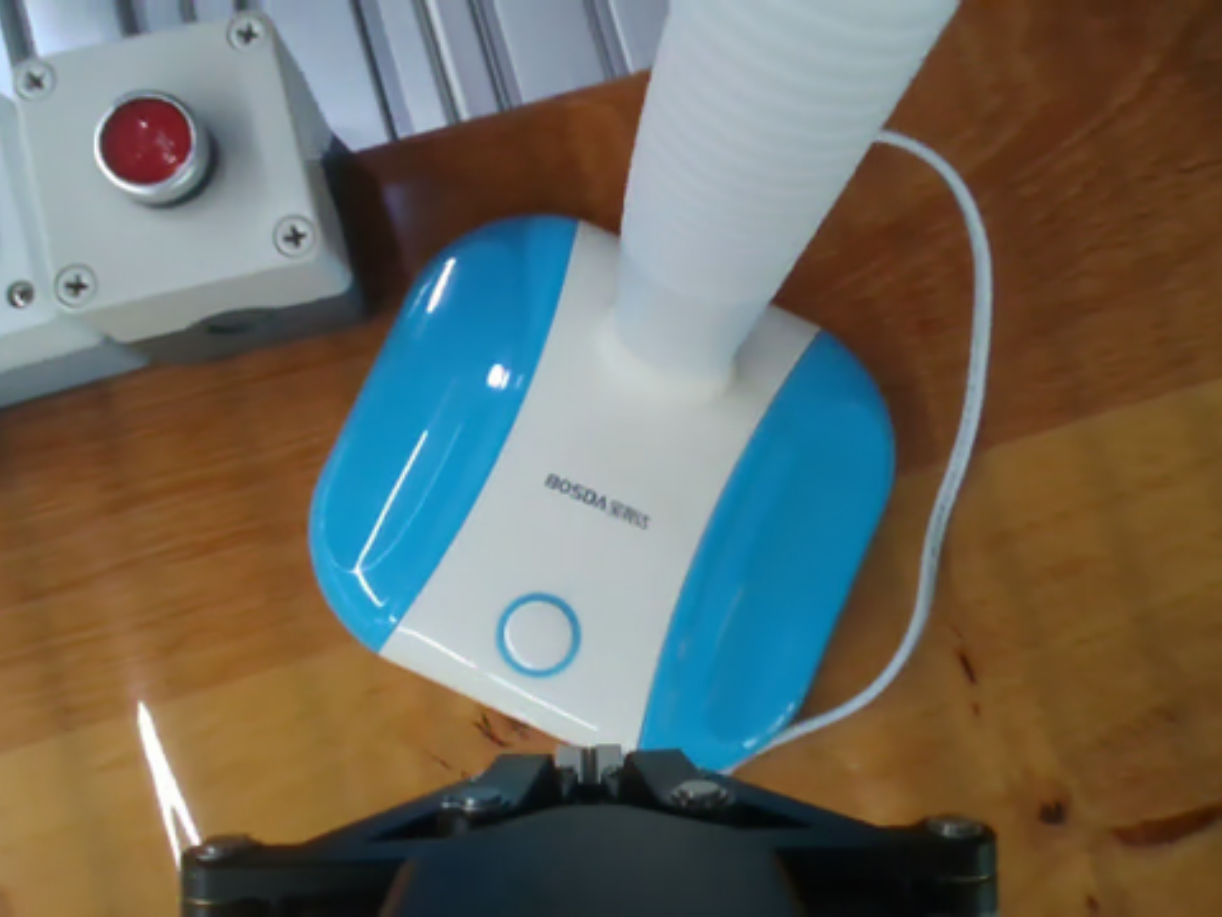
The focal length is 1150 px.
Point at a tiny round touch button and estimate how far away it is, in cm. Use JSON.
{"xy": [538, 635], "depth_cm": 35.5}
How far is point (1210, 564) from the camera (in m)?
0.396
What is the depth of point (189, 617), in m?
0.384
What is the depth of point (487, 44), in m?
0.408
